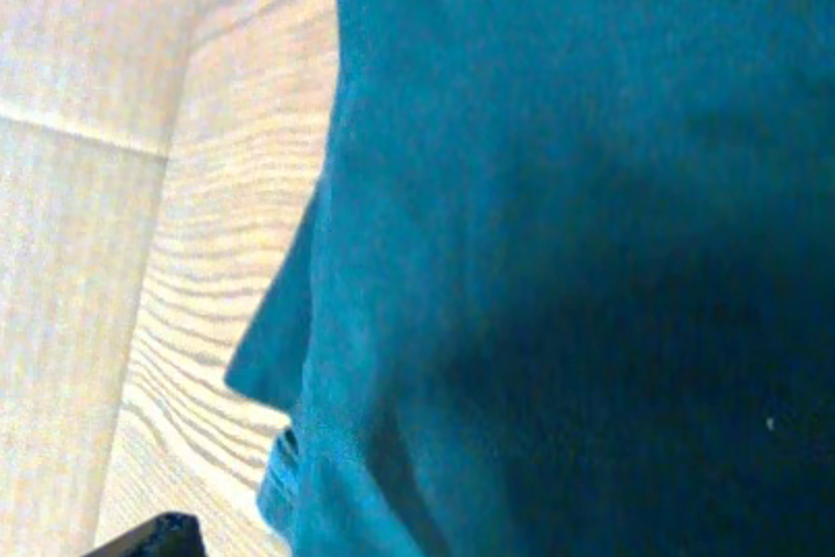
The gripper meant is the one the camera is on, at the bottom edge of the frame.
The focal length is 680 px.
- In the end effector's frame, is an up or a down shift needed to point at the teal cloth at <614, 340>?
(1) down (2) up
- (2)
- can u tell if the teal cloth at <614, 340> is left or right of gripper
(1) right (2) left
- (1)
